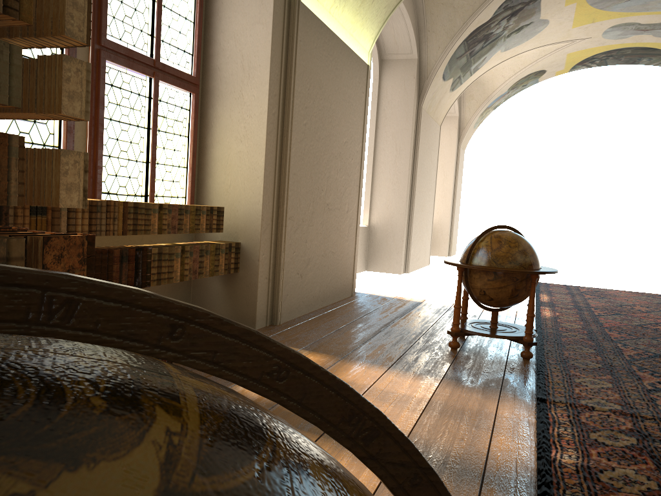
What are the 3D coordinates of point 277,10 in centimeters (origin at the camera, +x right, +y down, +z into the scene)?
(-61, -287, 659)

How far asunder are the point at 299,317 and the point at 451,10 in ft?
29.0

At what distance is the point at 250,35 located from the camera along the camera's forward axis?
6.62 meters

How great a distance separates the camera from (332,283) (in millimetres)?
9062

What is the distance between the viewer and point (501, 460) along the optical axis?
3.57 meters

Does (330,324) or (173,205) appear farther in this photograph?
(330,324)

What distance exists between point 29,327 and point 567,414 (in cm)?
470

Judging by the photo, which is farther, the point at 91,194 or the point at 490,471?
the point at 91,194

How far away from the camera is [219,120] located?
6.82 metres

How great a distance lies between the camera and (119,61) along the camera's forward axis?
5.43m

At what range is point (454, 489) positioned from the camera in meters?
3.15

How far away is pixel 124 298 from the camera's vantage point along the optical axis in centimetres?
37

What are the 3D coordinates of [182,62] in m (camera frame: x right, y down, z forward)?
(-1.67, -2.22, 6.46)

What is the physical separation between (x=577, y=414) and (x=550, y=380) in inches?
36.2

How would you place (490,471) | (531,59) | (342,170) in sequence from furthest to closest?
1. (531,59)
2. (342,170)
3. (490,471)

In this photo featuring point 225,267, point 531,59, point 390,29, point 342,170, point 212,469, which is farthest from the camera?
point 531,59

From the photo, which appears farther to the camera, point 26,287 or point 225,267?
point 225,267

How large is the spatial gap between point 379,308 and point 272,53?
4198 mm

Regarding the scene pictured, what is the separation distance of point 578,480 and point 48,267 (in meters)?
3.05

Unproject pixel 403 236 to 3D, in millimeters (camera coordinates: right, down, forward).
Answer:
(1810, -578, 14139)

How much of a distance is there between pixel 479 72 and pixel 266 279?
493 inches

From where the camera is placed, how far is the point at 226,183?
22.4 ft

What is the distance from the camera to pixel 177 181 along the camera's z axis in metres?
6.58
